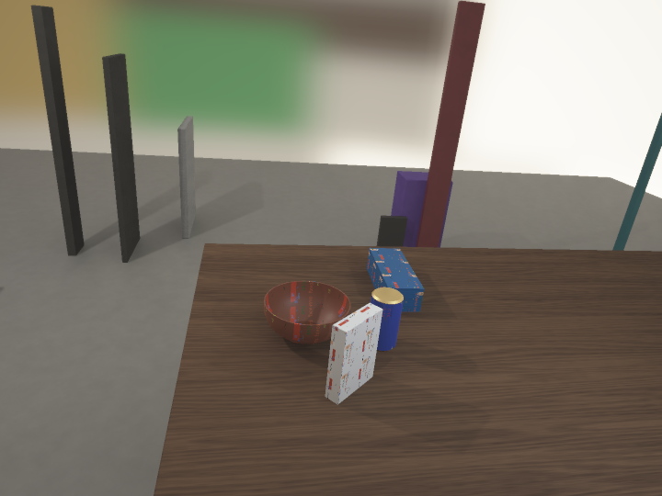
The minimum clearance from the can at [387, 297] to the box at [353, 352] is 74 millimetres.
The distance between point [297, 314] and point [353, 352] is 285 millimetres.
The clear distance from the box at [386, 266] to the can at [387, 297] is 102 millimetres.
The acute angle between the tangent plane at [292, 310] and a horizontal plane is 42°.
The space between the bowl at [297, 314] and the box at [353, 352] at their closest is 71 millimetres.
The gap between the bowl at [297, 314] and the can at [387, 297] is 40 millimetres.
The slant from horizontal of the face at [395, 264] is 0°.
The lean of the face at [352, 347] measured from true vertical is 0°.
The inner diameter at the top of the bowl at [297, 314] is 179 millimetres.
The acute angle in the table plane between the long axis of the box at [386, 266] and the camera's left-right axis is 83°.
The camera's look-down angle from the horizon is 24°.
